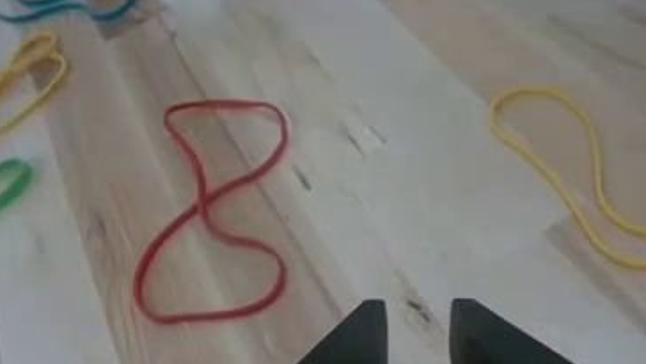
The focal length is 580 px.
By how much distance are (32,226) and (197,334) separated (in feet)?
0.345

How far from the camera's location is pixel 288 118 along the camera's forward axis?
0.262m

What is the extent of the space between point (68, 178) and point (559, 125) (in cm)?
21.9

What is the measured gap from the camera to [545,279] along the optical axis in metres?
0.187

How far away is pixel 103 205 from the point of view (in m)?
0.261

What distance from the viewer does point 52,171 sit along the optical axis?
282mm

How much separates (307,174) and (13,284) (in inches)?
5.21

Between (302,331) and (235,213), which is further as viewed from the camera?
(235,213)

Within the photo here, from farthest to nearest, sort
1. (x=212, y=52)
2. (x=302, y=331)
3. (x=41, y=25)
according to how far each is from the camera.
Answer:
1. (x=41, y=25)
2. (x=212, y=52)
3. (x=302, y=331)

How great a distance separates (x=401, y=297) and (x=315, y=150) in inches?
3.13

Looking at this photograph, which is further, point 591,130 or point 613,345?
point 591,130

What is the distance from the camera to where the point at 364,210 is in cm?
22.3

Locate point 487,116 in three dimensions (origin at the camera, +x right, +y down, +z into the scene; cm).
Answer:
(6.8, -2.7, 23.4)

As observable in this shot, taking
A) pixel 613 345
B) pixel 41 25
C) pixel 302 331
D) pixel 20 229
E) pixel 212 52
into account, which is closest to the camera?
pixel 613 345

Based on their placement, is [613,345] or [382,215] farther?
[382,215]

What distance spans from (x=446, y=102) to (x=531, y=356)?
179 millimetres

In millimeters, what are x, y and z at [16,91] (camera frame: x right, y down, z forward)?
(-165, -48, 327)

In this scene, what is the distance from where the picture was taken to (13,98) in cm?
32.4

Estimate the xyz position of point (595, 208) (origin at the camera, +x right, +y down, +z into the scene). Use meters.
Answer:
(0.097, 0.009, 0.197)

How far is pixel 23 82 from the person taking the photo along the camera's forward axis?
329mm

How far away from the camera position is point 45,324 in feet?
0.758

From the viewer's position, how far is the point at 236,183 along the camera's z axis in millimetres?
248

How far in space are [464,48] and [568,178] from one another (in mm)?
83
